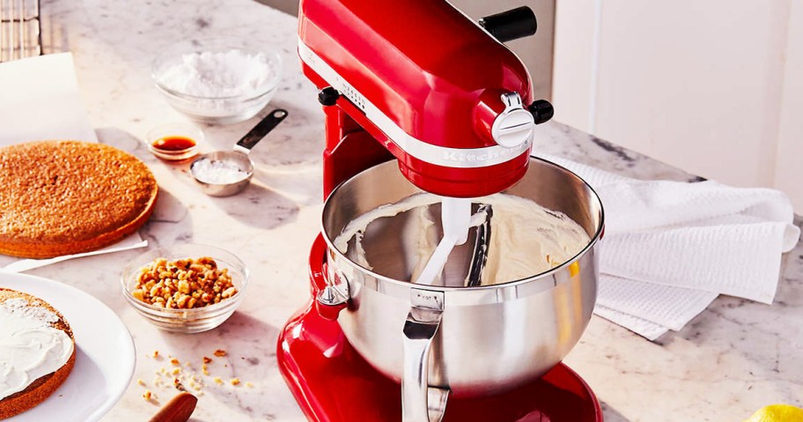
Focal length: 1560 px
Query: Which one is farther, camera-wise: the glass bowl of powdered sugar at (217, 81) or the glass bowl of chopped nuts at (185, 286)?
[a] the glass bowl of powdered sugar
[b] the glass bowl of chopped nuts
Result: a
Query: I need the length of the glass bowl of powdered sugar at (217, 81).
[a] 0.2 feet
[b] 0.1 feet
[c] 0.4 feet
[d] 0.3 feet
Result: c
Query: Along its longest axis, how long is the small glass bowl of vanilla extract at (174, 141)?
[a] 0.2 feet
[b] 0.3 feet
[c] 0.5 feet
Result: a
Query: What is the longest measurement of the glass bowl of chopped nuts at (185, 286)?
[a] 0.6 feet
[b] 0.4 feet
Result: b
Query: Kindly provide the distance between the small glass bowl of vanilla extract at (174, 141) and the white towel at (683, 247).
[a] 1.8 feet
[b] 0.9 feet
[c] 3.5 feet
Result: a
